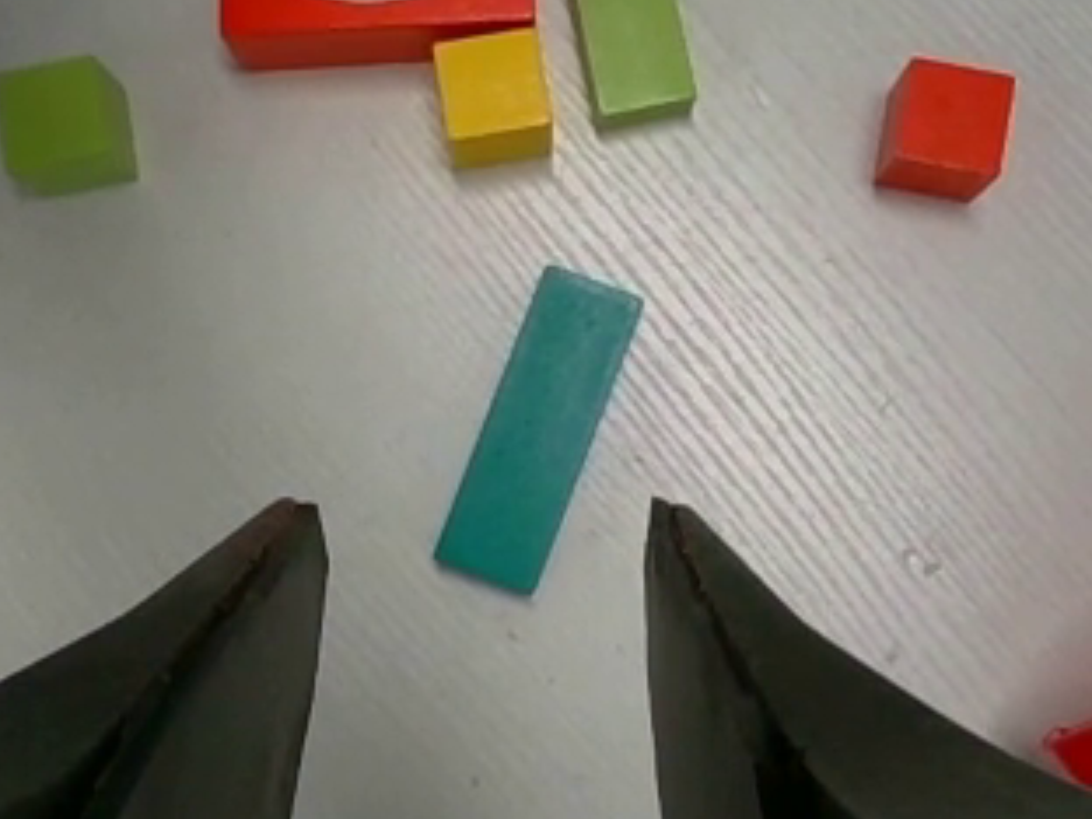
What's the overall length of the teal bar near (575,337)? End to end, the teal bar near (575,337) spans about 76 mm.
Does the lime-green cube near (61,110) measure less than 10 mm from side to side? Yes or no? No
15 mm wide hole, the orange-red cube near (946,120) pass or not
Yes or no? No
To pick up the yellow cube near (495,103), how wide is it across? The physical width of the yellow cube near (495,103) comes out to 25 mm.
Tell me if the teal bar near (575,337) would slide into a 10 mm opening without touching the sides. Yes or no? No
